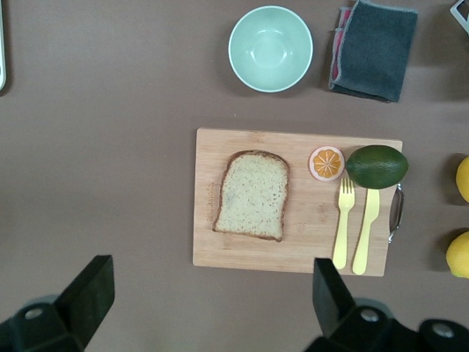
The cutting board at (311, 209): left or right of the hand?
Right.
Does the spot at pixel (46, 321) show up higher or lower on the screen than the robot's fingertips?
Lower.
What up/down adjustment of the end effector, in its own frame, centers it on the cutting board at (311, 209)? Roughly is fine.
Down: 4 inches.
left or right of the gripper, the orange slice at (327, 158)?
Right.
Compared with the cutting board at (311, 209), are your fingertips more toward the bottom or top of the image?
Bottom.
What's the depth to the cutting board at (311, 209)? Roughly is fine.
Approx. 22 inches.
